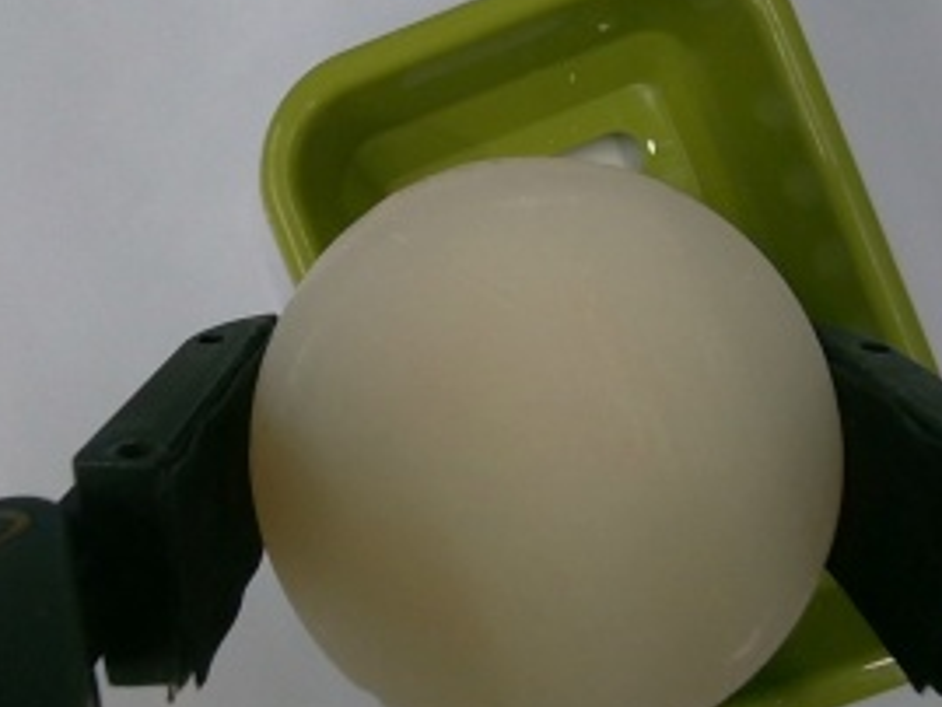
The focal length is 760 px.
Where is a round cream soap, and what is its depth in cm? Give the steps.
Pixel: (544, 456)
Endpoints: (253, 442), (838, 442)
Span in pixels = 838 − 253 = 585 px
Real span ≈ 5.9 cm
Depth = focal length × real span / span in pixels = 760 × 5.9 / 585 = 7.7 cm
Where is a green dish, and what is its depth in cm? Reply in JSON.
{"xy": [639, 50], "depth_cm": 14.5}
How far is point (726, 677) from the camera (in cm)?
7.3
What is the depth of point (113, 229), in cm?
16.3
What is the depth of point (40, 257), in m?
0.164
